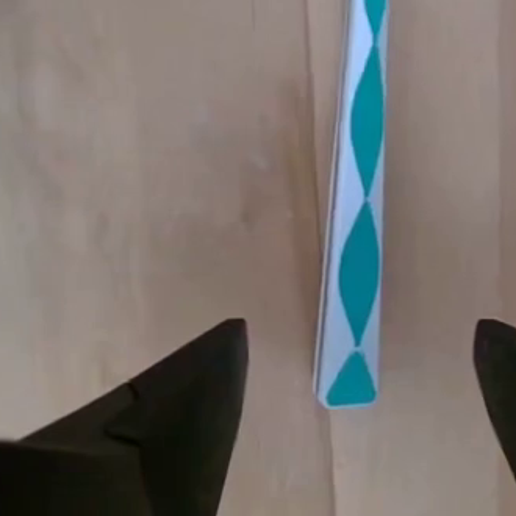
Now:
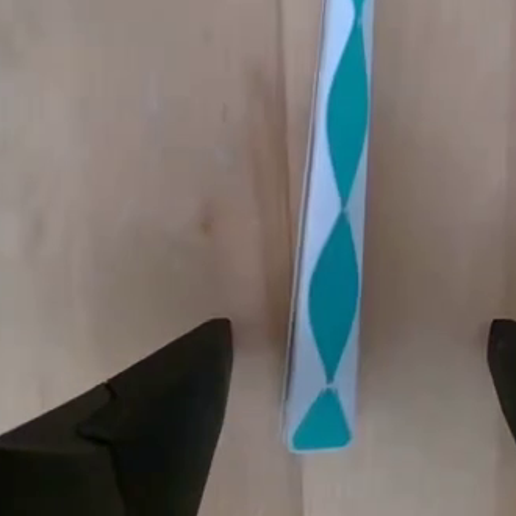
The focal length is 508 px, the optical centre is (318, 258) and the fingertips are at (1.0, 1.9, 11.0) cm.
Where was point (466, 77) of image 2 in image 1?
[464, 90]
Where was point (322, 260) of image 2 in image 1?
[349, 242]
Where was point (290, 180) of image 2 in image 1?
[318, 183]
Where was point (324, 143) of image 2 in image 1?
[348, 142]
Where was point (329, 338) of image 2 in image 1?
[356, 308]
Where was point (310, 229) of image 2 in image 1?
[338, 216]
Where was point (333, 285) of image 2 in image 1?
[359, 264]
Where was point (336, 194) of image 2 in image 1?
[360, 186]
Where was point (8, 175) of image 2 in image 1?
[76, 178]
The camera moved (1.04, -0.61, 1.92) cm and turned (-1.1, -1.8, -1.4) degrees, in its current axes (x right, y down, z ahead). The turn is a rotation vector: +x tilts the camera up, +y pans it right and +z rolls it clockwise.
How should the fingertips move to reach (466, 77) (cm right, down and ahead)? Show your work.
In image 1: (464, 90)
Lens distortion: small
Without the rotation = (464, 90) rotated by (1.1, 1.8, 1.4) degrees = (487, 81)
Parallax in x = 487 - 466 = 21 px
Pixels from centre = 487 - 318 = 169 px
Depth = (focal length * move right - pixels from centre * move ahead) / parallax = (508 * 1.04 - 169 * 1.92) / 21 = (528.32 - 324.48) / 21 = 203.84 / 21 = 9.7 cm
Right of the camera = (x - centre x) * depth / focal length = (466 - 318) * 9.7 / 508 = 2.8 cm
Down from the camera = (y - centre y) * depth / focal length = (77 - 258) * 9.7 / 508 = -3.5 cm
From the fingertips = (right, down, depth) - fingertips = (2.8, -3.5, 9.7) - (1.0, 1.9, 11.0) = (1.8, -5.4, -1.3) cm
Between the fingers? no
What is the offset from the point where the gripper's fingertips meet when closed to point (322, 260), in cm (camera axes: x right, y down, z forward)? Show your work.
In image 1: (349, 242)
Lens distortion: small
Without the rotation = (349, 242) rotated by (1.1, 1.8, 1.4) degrees = (366, 233)
Parallax in x = 366 - 322 = 44 px
Pixels from centre = 366 - 318 = 48 px
Depth = (focal length * move right - pixels from centre * move ahead) / parallax = (508 * 1.04 - 48 * 1.92) / 44 = (528.32 - 92.16) / 44 = 436.16 / 44 = 9.9 cm
Right of the camera = (x - centre x) * depth / focal length = (322 - 318) * 9.9 / 508 = 0.1 cm
Down from the camera = (y - centre y) * depth / focal length = (260 - 258) * 9.9 / 508 = 0.0 cm
From the fingertips = (right, down, depth) - fingertips = (0.1, 0.0, 9.9) - (1.0, 1.9, 11.0) = (-0.9, -1.9, -1.1) cm
Between the fingers? no
